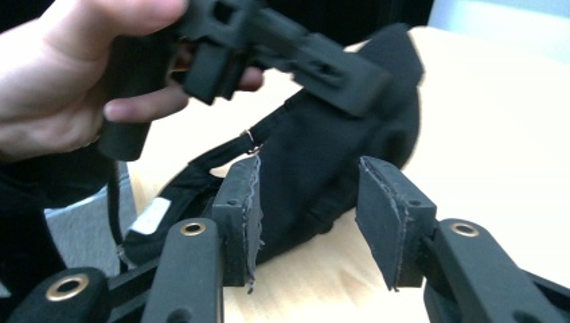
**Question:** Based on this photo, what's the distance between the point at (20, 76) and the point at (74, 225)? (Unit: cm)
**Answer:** 124.4 cm or so.

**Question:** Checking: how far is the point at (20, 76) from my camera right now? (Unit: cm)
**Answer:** Its depth is about 12.9 cm.

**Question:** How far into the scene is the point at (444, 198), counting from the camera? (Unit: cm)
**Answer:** Roughly 25.9 cm.

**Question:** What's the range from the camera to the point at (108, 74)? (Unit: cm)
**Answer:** I'd say 15.3 cm.

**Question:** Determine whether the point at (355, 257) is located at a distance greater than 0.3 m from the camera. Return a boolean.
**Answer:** False

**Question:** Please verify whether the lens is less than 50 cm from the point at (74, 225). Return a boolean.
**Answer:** False

